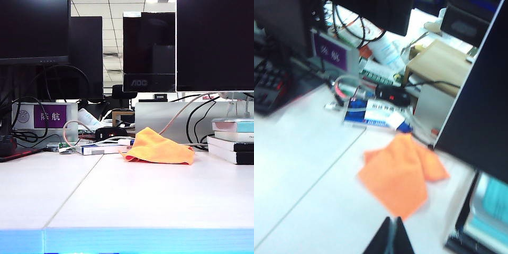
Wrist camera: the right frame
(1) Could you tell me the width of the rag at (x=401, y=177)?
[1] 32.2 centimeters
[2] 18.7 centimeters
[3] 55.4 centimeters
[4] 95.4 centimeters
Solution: 2
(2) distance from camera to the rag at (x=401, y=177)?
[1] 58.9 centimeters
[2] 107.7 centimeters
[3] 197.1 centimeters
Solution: 1
